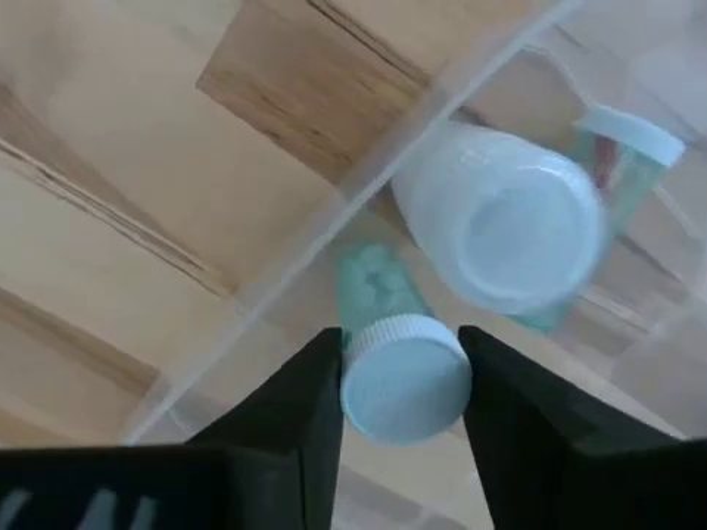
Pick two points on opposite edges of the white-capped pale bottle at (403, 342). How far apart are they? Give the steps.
Physical size ≈ 2.2 cm
Opposite edges: (344, 345), (458, 340)
Size in pixels = sqrt((458 - 344)^2 + (345 - 340)^2) = 114 px
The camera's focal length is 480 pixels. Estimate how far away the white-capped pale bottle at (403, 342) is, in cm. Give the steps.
Distance from the camera = focal length * physical size / size in pixels = 480 * 2.2 / 114 = 9.3 cm
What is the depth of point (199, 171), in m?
0.140
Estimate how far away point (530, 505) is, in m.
0.068
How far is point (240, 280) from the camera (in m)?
0.153
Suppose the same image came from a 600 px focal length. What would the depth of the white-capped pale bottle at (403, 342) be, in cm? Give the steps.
Distance from the camera = focal length * physical size / size in pixels = 600 * 2.2 / 114 = 11.6 cm
